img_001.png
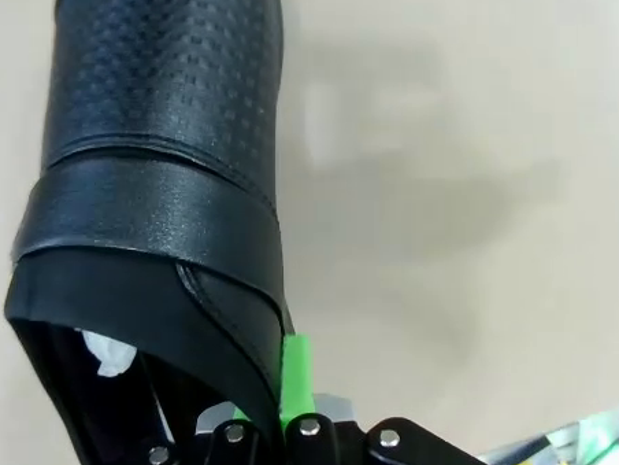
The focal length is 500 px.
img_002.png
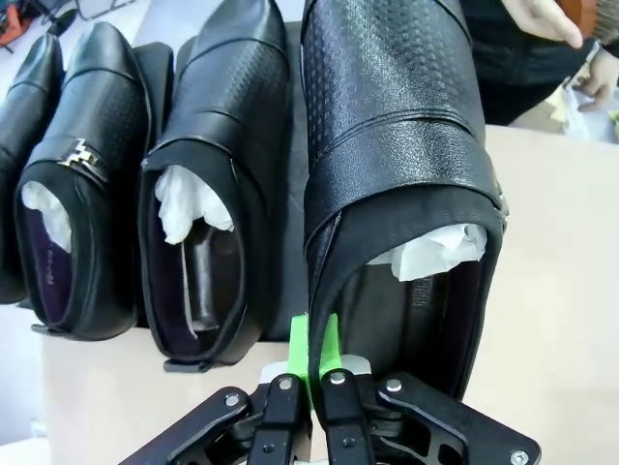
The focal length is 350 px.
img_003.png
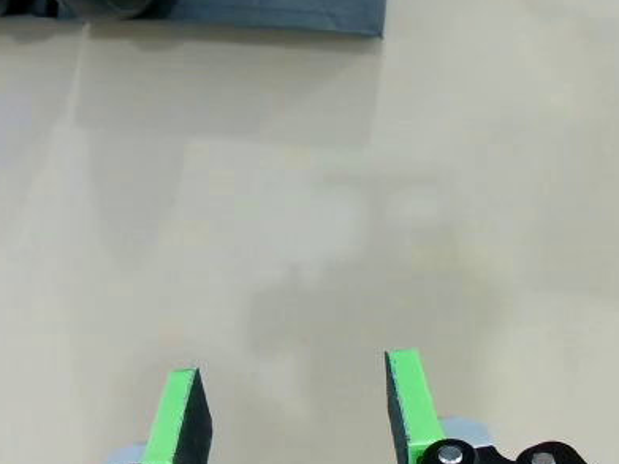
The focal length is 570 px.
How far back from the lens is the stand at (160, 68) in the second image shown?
25.8 cm.
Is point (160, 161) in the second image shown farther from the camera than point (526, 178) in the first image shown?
No.
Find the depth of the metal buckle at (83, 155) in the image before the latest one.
19.2 cm.
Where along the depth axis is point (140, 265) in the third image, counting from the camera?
40.4 cm.
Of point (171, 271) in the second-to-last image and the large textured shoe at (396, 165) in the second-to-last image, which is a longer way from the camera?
Point (171, 271) in the second-to-last image.
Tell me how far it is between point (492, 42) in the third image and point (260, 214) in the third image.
20.8 cm.
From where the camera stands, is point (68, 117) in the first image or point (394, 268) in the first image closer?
Point (68, 117) in the first image.
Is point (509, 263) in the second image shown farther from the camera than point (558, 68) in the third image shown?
No.
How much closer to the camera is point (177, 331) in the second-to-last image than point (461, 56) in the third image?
18.8 cm.
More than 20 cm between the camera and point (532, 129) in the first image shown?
Yes.
